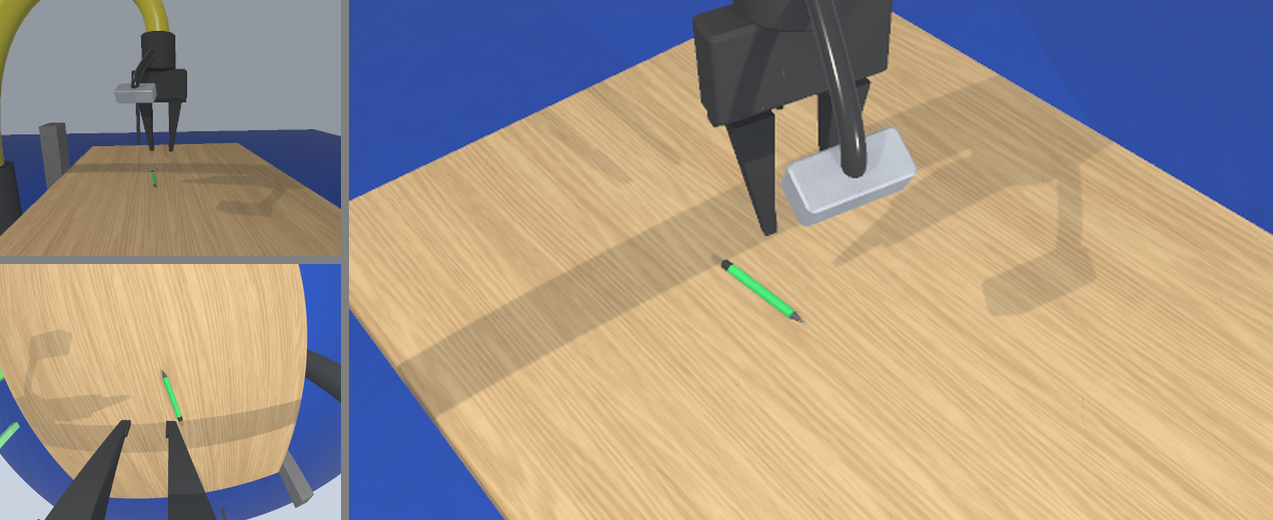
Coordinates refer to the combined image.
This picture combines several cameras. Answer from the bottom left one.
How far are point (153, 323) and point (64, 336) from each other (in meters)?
0.137

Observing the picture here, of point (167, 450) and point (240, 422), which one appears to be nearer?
point (240, 422)

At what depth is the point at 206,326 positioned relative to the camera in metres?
0.189

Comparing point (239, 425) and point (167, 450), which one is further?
point (167, 450)

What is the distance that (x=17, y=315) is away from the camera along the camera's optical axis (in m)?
0.167

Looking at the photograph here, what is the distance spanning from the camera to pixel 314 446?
1617 mm

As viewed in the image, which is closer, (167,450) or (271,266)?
(271,266)

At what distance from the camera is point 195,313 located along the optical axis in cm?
18.3

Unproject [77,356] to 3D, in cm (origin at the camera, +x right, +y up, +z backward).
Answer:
(-13.9, 5.3, -20.8)

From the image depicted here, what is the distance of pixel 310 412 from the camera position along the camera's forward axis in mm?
1326

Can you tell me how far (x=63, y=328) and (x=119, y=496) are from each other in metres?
0.457

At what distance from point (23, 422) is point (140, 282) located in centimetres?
238.4

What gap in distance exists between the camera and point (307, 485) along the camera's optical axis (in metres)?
0.966

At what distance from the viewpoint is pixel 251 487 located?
197.5 cm

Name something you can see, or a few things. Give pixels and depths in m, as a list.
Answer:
- pen [172,396]: 0.228 m

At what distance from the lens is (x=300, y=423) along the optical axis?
139.2 cm

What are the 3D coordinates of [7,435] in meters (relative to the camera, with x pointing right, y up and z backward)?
(-2.133, -0.573, -1.252)

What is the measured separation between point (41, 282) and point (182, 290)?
0.222m
